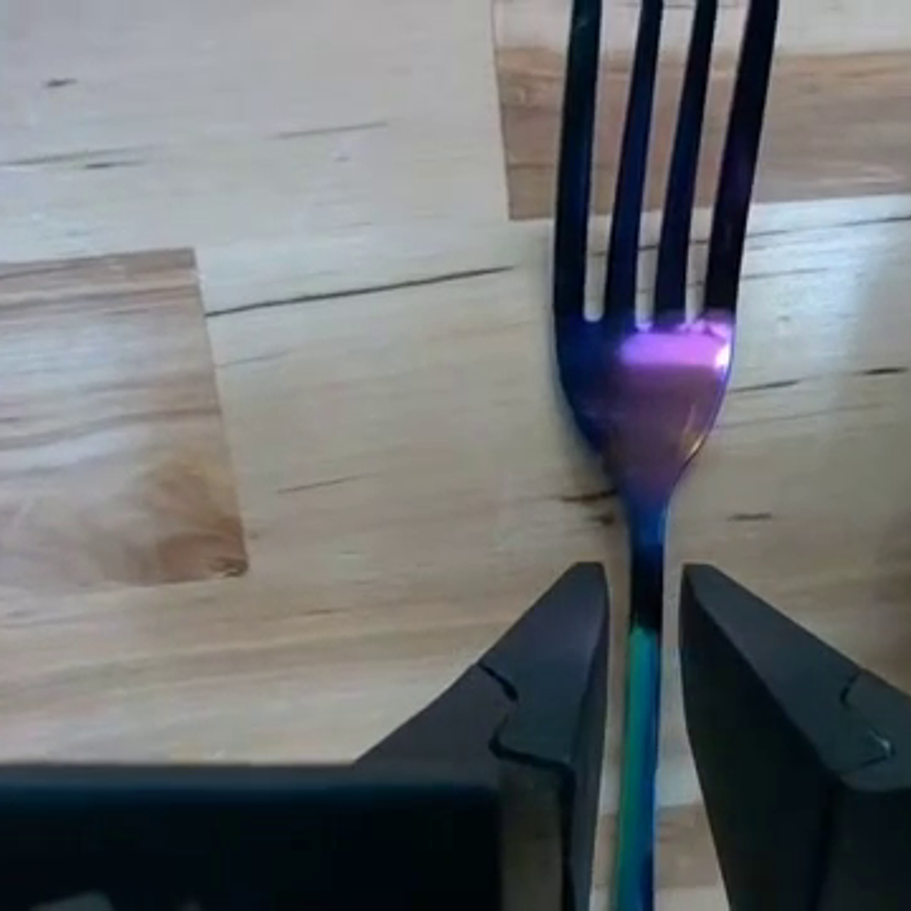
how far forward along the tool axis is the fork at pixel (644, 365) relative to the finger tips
1.2 centimeters

